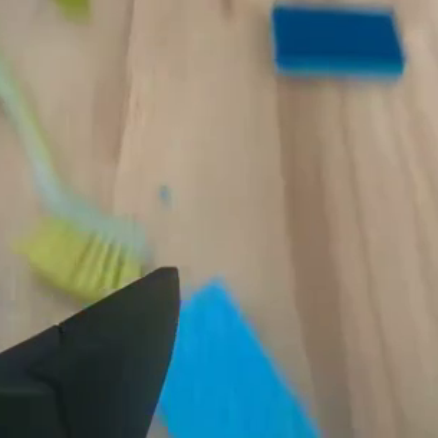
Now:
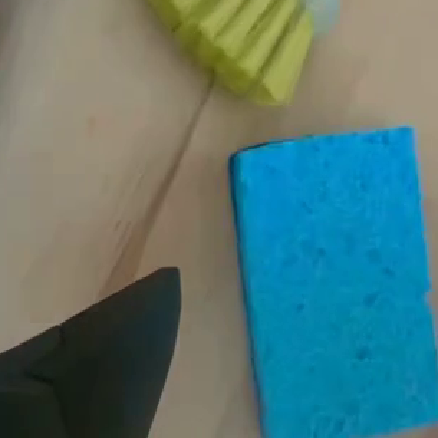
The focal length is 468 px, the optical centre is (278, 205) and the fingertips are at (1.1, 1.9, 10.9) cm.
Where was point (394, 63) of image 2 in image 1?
[201, 250]
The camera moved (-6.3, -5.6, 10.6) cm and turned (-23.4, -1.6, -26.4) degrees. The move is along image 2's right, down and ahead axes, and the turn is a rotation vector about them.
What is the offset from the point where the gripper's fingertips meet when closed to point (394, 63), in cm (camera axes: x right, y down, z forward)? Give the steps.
Same point in image 1: (201, 250)
Lens distortion: small
Without the rotation = (201, 250) rotated by (23.4, 1.6, 26.4) degrees = (243, 22)
Parallax in x = 243 - 394 = -151 px
Pixels from centre = 243 - 278 = -35 px
Depth = (focal length * move right - pixels from centre * move ahead) / parallax = (468 * (-6.3) - (-35) * 10.6) / (-151) = (-2948.4 - (-371)) / (-151) = -2577.4 / (-151) = 17.1 cm
Right of the camera = (x - centre x) * depth / focal length = (394 - 278) * 17.1 / 468 = 4.2 cm
Down from the camera = (y - centre y) * depth / focal length = (63 - 205) * 17.1 / 468 = -5.2 cm
From the fingertips = (right, down, depth) - fingertips = (4.2, -5.2, 17.1) - (1.1, 1.9, 10.9) = (3.1, -7.1, 6.2) cm
Would closing now pinch that exact spot? no
